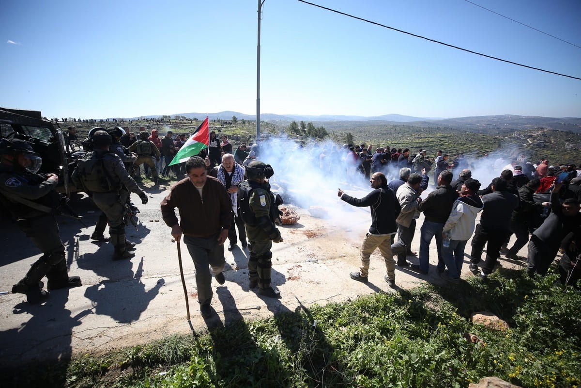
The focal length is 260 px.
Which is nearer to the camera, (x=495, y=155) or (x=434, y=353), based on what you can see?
(x=434, y=353)

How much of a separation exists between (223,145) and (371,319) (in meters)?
8.86

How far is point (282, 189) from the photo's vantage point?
10469 mm

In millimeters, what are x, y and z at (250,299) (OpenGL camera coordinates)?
(-608, -1591, -3887)

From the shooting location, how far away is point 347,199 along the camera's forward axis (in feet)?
13.8

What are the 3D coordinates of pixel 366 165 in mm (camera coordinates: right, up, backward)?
(4035, 1499, -13672)

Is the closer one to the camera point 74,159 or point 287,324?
point 287,324

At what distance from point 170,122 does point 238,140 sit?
1598cm

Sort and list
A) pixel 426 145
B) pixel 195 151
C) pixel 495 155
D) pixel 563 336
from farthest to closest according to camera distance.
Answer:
pixel 426 145 → pixel 495 155 → pixel 195 151 → pixel 563 336

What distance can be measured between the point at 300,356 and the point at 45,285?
13.3 ft

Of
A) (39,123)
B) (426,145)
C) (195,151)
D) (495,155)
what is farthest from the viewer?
(426,145)

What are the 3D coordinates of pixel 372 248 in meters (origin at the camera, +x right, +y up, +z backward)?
(1.41, -0.94, -4.44)

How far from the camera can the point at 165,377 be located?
2.59m

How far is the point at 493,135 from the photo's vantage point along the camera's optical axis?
4444cm

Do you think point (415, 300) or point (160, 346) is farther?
point (415, 300)

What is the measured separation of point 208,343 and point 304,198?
691 centimetres

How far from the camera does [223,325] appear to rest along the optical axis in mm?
3363

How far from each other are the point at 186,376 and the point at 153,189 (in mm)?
8277

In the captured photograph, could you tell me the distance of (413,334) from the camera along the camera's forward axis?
351 centimetres

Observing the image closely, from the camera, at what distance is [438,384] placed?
272cm

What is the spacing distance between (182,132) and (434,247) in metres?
21.4

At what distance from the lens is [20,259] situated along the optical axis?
4.55 meters

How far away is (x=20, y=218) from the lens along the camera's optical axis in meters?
3.33
